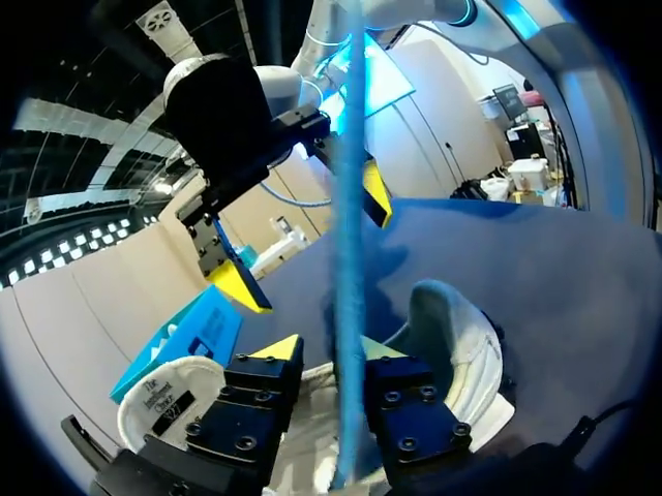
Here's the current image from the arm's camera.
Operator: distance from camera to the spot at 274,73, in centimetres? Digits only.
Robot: 22.1
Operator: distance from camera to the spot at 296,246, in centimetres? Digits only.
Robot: 187.1
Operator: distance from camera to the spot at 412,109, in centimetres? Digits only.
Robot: 180.1
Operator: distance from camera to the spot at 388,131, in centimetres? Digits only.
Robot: 186.9
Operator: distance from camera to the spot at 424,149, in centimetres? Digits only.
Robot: 195.4
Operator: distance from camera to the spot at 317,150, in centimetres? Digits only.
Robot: 14.1
